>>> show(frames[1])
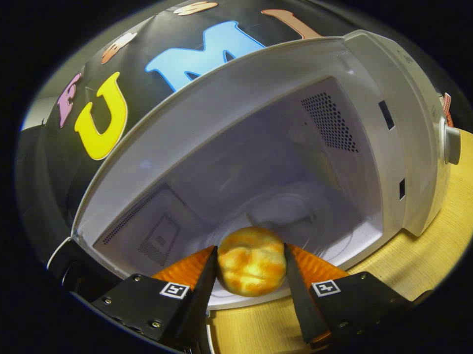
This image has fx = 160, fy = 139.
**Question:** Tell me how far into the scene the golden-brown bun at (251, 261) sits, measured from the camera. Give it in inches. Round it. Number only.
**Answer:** 4

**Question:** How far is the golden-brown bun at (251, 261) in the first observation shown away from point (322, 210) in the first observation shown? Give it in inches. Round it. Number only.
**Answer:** 5

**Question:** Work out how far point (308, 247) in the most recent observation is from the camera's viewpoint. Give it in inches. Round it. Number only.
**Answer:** 6

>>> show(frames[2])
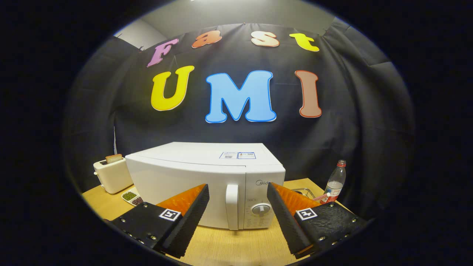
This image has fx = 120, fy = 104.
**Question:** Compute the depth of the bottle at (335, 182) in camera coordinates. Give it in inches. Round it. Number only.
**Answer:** 10

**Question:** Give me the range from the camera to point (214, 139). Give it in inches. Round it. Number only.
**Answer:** 23

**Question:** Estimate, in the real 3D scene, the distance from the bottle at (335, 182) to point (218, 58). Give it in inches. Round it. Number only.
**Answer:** 33

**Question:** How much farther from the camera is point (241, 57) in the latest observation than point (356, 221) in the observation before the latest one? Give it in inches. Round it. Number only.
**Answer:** 15

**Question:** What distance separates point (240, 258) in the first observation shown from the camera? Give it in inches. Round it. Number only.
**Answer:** 4

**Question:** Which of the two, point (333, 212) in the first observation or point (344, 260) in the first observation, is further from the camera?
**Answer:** point (333, 212) in the first observation

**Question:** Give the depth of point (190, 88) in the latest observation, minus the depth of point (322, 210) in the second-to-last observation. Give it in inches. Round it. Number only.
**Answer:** 15

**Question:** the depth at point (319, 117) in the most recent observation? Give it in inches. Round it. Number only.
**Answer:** 20

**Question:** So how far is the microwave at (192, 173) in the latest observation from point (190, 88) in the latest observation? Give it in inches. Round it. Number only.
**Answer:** 22

